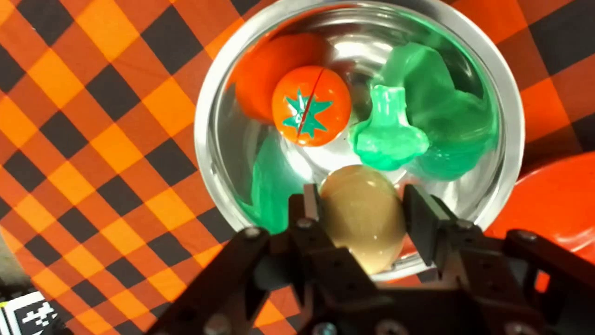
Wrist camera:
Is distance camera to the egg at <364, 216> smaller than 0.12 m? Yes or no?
No.
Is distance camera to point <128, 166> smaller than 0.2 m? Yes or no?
No.
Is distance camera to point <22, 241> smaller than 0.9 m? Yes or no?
Yes.
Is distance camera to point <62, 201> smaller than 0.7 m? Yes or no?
Yes.
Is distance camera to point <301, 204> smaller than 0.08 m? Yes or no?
No.
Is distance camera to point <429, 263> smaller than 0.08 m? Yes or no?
No.
